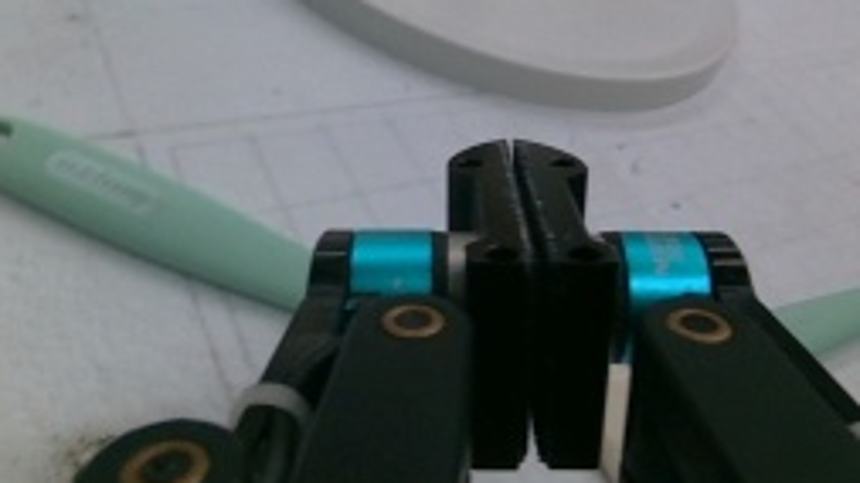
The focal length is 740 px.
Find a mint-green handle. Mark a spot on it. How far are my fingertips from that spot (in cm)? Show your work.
Where the fingertips would meet: at (502, 221), depth ~ 11.4 cm
Mint-green handle: at (134, 209), depth ~ 15.3 cm
Ahead = object depth - fingertip depth = 15.3 - 11.4 = 3.9 cm
Right of the fingertips ~ -7.3 cm
Down from the fingertips ~ 0.0 cm
Distance = sqrt(ahead**2 + right**2 + down**2) = sqrt(3.9**2 + (-7.3)**2 + 0.0**2) = 8.3 cm
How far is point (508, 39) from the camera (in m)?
0.232
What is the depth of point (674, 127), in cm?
24.6
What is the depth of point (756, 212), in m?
0.225
